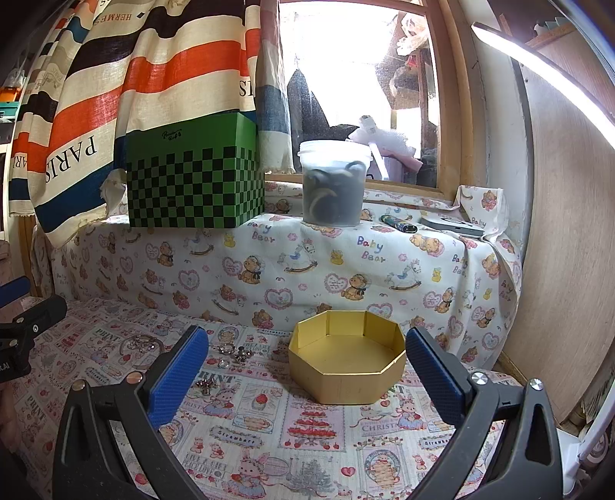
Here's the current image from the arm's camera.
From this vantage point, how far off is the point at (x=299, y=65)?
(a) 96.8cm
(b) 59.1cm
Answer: b
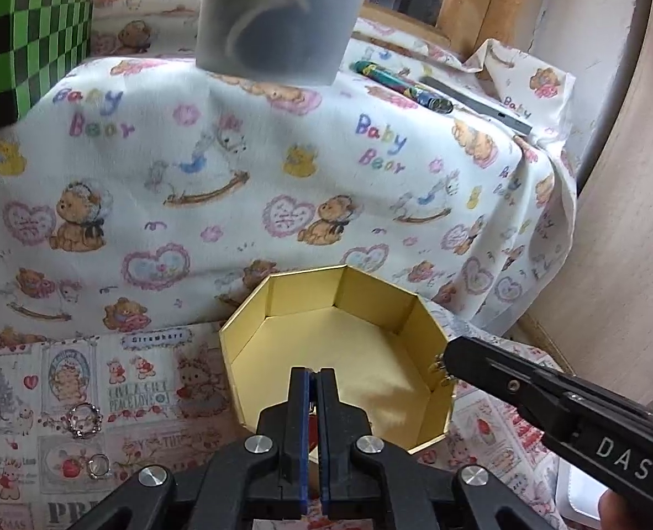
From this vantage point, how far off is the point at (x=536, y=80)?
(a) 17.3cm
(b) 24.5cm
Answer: b
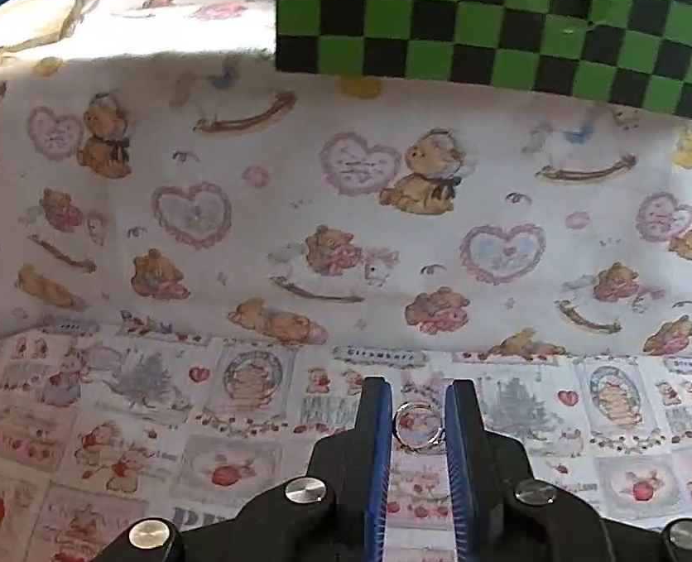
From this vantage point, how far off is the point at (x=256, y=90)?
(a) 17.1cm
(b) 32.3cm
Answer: a
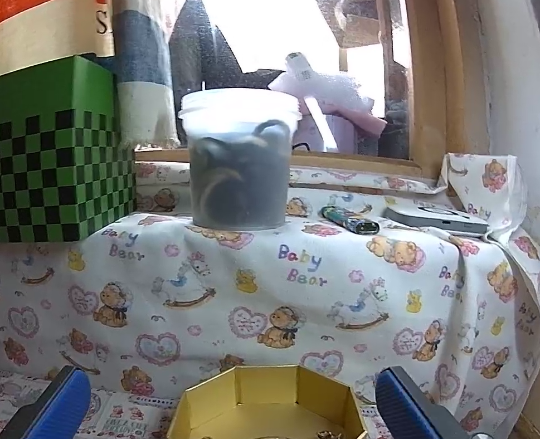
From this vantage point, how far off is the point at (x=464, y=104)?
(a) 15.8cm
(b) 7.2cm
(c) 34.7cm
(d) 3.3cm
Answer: c
